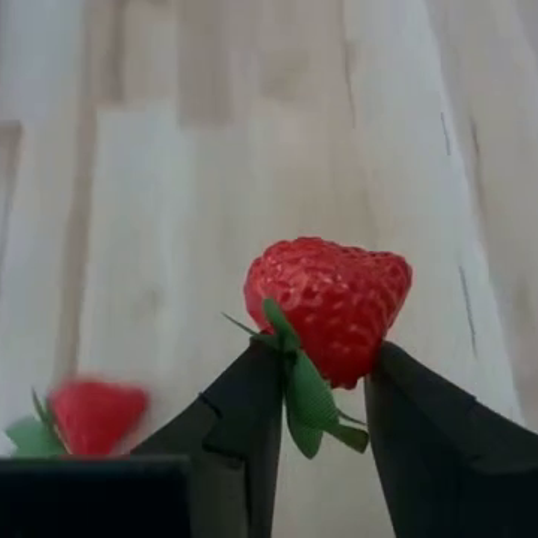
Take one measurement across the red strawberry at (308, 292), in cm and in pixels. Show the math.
True size ≈ 2.9 cm
Edge pixels: (251, 264), (386, 331)
Size in pixels = √((386 - 251)² + (331 - 264)²) = 151 px
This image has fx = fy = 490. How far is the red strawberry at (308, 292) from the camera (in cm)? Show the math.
Distance = focal length × true size / size in pixels = 490 × 2.9 / 151 = 9.4 cm
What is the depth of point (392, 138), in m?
0.224
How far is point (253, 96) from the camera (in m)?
0.244
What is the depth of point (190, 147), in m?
0.238
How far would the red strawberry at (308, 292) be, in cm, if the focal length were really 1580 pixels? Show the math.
Distance = focal length × true size / size in pixels = 1580 × 2.9 / 151 = 30.3 cm
